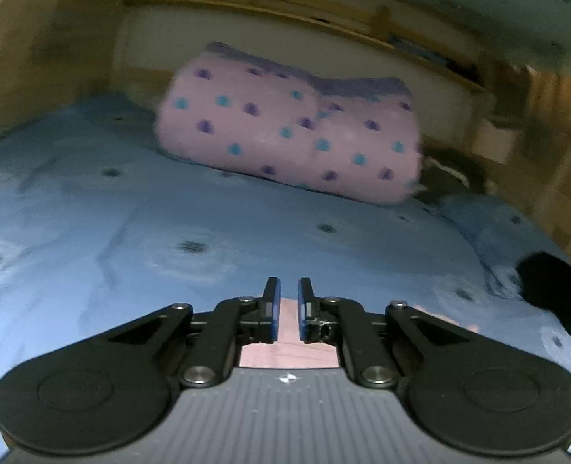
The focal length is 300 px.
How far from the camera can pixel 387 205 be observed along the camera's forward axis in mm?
1049

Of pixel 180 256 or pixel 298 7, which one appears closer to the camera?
pixel 180 256

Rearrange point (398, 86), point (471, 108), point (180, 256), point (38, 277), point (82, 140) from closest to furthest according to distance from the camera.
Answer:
point (38, 277) < point (180, 256) < point (82, 140) < point (398, 86) < point (471, 108)

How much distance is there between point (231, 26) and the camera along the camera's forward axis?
47.15 inches

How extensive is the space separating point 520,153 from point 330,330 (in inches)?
56.61

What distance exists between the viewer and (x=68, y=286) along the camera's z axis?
0.38 metres

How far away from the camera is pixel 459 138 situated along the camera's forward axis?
1444 mm

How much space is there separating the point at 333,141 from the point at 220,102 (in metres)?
0.36

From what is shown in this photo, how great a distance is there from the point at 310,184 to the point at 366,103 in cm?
35.2

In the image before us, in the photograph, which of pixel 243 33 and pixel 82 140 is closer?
pixel 82 140

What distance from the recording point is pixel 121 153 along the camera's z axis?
0.90 meters

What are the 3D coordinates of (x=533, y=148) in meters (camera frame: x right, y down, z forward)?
(1.068, -0.343, 0.937)

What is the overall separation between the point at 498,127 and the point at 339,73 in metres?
0.87

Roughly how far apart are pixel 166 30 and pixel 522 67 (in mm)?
1778

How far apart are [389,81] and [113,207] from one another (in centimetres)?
106.4

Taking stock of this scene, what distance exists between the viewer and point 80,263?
426mm

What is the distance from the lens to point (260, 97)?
2.849 ft

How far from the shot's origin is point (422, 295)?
59.7 cm

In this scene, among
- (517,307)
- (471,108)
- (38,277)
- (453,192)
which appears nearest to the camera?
(38,277)

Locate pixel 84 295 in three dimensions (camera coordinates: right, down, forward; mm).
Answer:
(-300, 99, 373)

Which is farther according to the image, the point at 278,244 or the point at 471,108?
the point at 471,108

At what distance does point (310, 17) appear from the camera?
45.14 inches

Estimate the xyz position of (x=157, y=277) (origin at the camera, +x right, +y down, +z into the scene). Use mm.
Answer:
(-210, 76, 463)
